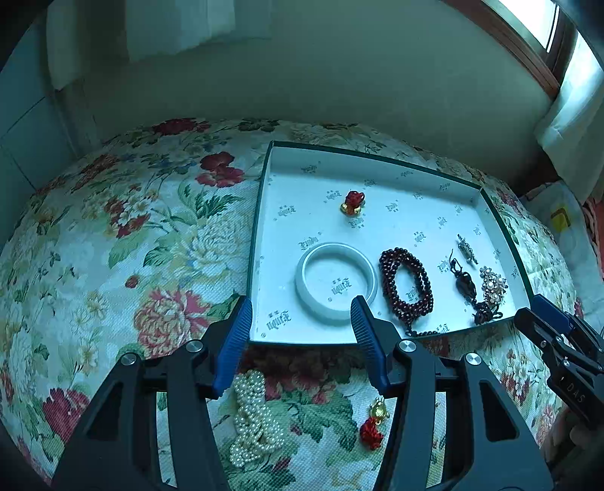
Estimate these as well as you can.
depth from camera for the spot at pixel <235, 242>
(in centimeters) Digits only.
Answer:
20.2
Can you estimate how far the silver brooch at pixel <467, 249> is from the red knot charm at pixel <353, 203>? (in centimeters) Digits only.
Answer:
15.8
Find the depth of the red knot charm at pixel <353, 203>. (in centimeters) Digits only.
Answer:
23.3
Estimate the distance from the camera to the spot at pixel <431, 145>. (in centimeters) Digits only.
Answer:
47.5
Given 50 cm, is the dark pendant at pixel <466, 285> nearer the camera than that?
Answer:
Yes
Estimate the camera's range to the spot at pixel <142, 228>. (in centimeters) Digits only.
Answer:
19.5
